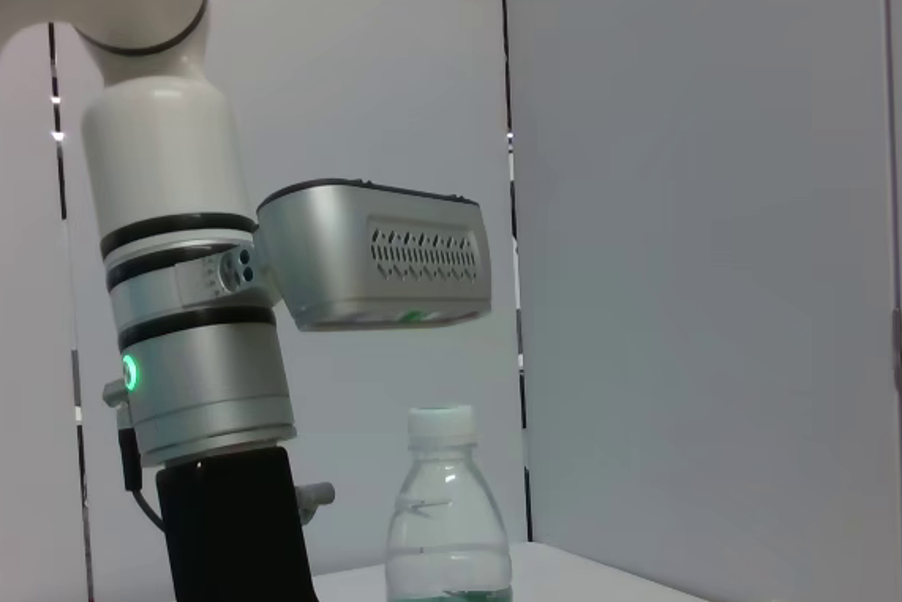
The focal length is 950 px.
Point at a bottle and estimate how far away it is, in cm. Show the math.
Location: (447, 547)
Opposite edges: (386, 574), (510, 570)
Size in the image = √((510 − 386)² + (574 − 570)²) = 124 px
Physical size ≈ 5.9 cm
Depth = focal length × physical size ÷ size in the image = 950 × 5.9 ÷ 124 = 45.2 cm
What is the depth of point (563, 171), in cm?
86.0
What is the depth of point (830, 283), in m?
0.609
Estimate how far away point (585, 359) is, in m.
0.844
